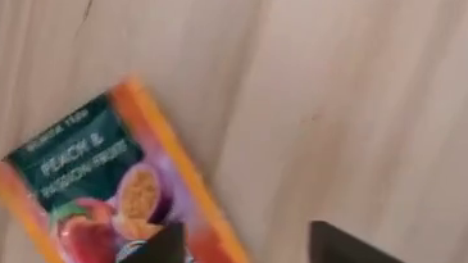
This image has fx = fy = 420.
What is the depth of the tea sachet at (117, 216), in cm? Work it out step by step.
Real size ≈ 6.3 cm
Endpoints: (47, 261), (195, 168)
Apparent size = √((195 - 47)² + (261 - 168)²) = 175 px
Depth = focal length · real size / apparent size = 420 · 6.3 / 175 = 15.1 cm
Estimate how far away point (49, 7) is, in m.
0.14
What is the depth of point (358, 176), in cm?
14.0
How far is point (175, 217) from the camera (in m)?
0.14
